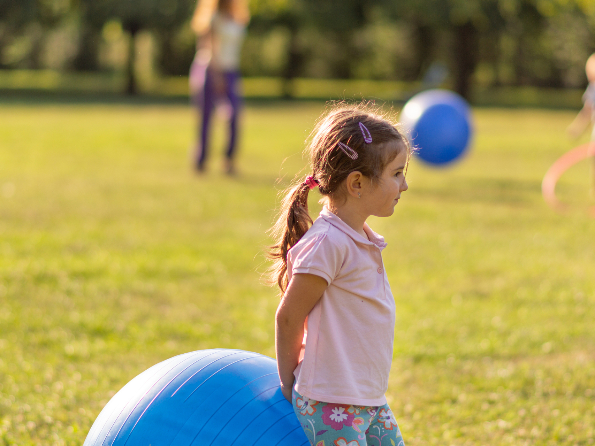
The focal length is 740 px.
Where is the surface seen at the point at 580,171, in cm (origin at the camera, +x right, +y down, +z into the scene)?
(538, -98, 1422)

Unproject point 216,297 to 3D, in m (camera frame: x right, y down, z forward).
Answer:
(-0.64, 0.59, 5.92)

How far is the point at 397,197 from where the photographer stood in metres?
2.50

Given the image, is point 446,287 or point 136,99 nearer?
point 446,287

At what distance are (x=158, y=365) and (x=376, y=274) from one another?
3.00 feet

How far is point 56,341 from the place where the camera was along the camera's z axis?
484 centimetres

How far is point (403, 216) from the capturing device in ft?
29.7

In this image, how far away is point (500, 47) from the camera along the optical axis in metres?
50.3

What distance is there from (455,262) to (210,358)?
4.71 metres

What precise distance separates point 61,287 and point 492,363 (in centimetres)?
335

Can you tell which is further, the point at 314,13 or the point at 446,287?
the point at 314,13

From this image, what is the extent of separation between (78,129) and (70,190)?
9072 mm

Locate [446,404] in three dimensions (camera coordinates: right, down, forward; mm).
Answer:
(818, 997, 4096)

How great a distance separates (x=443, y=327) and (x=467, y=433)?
62.4 inches

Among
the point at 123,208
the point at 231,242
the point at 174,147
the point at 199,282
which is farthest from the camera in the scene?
the point at 174,147

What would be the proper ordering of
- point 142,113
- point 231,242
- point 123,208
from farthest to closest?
point 142,113, point 123,208, point 231,242

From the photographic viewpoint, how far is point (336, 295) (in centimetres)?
238

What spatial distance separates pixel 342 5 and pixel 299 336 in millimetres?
35803

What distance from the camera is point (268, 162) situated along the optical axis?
14071 millimetres

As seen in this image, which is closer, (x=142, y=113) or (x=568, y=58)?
(x=142, y=113)

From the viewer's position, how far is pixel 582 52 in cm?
4621

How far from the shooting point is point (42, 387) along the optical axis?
13.5 feet

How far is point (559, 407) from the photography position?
4.07 meters
